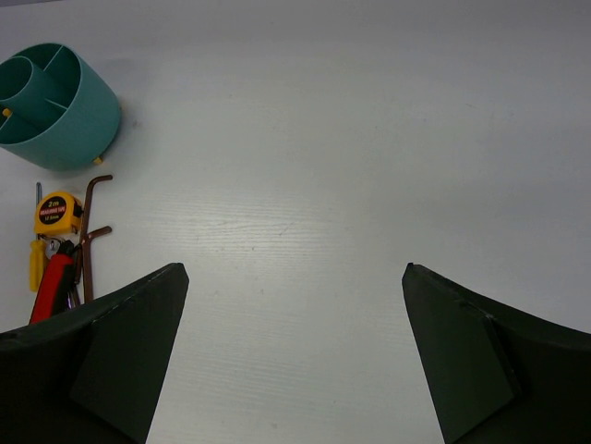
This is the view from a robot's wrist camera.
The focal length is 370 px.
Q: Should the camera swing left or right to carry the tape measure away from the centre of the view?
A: Right
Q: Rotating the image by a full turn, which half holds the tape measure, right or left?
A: Left
